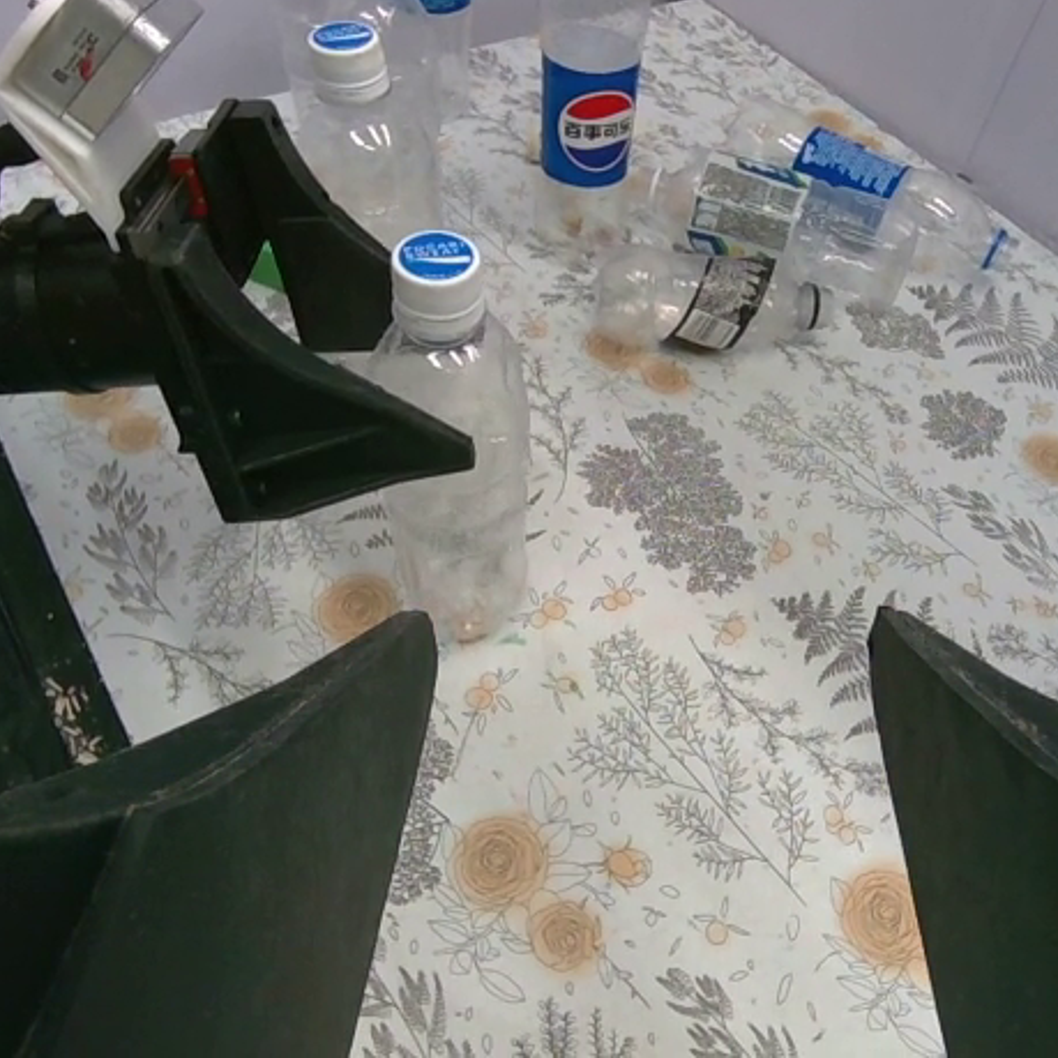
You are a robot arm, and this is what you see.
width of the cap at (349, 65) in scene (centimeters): 3.1
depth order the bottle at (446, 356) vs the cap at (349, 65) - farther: cap
